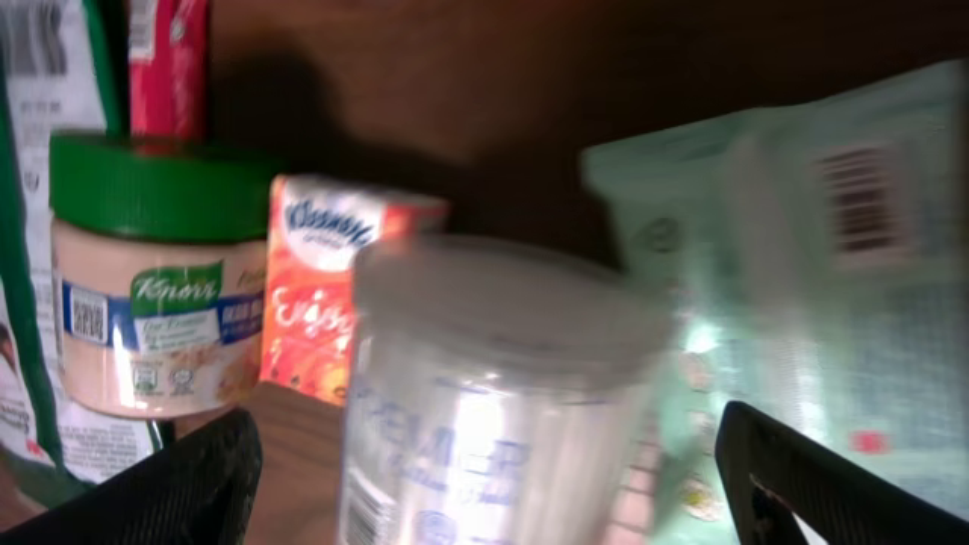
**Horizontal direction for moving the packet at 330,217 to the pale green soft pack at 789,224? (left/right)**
right

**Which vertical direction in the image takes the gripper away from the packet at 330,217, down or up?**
down

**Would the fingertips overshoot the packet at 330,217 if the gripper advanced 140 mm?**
yes

